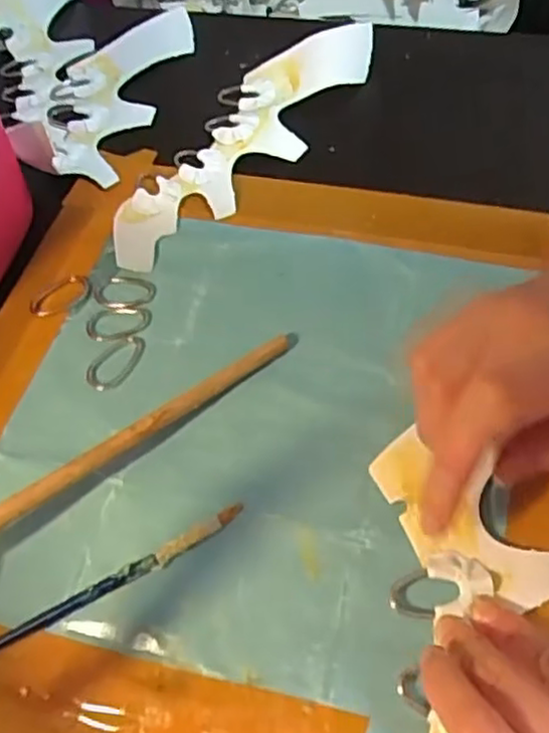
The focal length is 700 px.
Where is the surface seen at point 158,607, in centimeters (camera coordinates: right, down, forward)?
(-4.9, 10.2, 31.7)

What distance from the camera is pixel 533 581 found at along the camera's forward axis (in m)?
0.30

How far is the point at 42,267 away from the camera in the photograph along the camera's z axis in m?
0.43

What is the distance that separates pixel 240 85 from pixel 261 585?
339 mm

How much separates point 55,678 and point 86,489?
0.08 metres

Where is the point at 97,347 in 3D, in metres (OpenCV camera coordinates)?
(-0.095, -0.011, 0.384)

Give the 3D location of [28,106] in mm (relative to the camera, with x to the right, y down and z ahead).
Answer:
(-177, -188, 495)

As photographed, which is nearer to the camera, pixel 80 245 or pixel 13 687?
pixel 13 687

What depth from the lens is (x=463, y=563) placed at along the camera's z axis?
30.4 centimetres

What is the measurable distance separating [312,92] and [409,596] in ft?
1.06

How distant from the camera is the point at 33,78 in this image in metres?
0.51

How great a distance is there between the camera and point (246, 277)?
0.40 m

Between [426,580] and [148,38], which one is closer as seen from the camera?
[426,580]

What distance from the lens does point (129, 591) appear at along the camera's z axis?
32.0cm

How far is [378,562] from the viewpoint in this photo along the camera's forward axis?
0.31 m

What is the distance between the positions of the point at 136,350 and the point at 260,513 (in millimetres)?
115

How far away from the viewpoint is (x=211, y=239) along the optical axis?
412 mm

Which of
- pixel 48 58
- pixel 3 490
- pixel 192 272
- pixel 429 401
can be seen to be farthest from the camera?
pixel 48 58

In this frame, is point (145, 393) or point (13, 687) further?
point (145, 393)

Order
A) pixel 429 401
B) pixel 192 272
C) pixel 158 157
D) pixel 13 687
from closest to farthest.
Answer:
1. pixel 429 401
2. pixel 13 687
3. pixel 192 272
4. pixel 158 157

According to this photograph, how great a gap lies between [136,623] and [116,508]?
0.05 metres

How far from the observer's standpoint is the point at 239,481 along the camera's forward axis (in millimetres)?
337

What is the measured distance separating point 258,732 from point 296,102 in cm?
36.1
